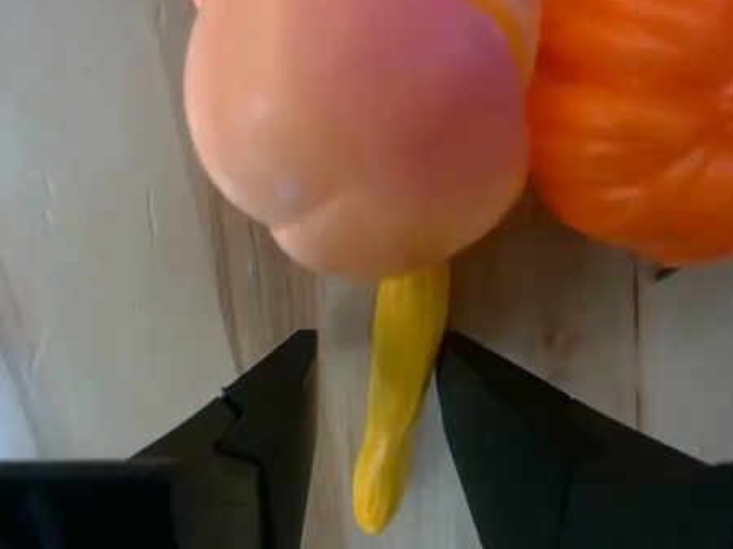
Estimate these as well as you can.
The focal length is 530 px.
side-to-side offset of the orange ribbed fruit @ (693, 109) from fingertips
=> Right by 3 cm.
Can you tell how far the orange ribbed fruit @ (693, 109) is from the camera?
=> 6 cm.
